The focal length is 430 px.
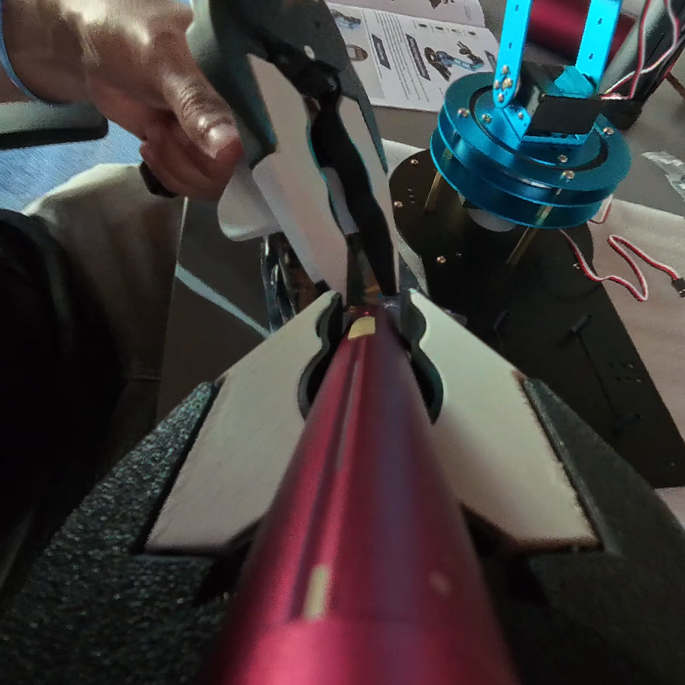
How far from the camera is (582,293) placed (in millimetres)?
279

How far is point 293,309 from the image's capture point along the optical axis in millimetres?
234

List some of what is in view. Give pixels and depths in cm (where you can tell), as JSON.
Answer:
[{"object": "red-white wire", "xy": [629, 264]}, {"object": "red electric screwdriver", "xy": [364, 546], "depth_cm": 4.7}, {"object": "black base plate", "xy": [585, 352], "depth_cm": 25.2}, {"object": "booklet", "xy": [408, 48], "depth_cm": 46.5}, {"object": "blue turntable", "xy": [530, 170], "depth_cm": 22.7}]

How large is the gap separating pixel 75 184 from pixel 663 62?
581mm

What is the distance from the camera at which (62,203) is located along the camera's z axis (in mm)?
401

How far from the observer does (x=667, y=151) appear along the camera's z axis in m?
0.434

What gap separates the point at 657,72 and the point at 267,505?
0.549 m

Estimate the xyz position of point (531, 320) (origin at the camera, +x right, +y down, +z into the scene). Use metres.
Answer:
(0.119, -0.014, 0.260)

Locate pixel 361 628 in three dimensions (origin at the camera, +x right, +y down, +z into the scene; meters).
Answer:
(0.002, 0.027, 0.041)

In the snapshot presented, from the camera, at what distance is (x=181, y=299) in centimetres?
24.9

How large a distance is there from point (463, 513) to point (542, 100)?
238mm

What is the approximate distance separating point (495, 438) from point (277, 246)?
0.193 m

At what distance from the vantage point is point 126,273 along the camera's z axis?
0.369m

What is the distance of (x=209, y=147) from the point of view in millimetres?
184

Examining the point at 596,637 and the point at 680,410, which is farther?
the point at 680,410

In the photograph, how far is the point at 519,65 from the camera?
0.226 m

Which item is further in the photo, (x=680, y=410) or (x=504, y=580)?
(x=680, y=410)
